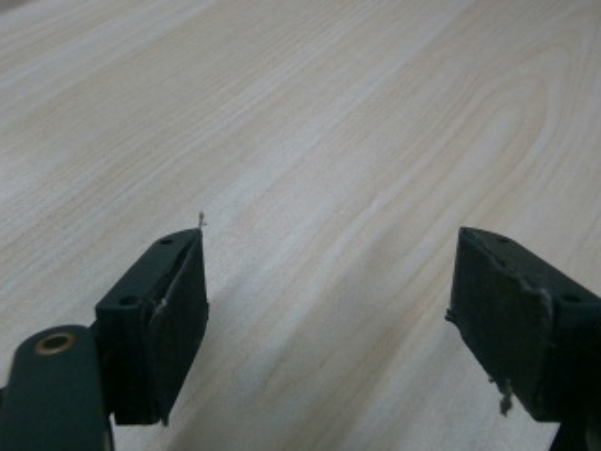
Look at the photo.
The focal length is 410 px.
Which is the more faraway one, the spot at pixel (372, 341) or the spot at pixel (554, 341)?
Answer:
The farther one is the spot at pixel (372, 341).
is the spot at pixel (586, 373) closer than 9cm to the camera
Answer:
Yes.
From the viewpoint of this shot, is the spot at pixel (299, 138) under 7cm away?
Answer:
No.
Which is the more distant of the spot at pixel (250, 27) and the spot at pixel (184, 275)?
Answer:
the spot at pixel (250, 27)
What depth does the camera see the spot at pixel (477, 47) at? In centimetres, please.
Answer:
18.4cm or so.
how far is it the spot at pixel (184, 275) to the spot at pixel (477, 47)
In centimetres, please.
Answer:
About 17.2cm apart.
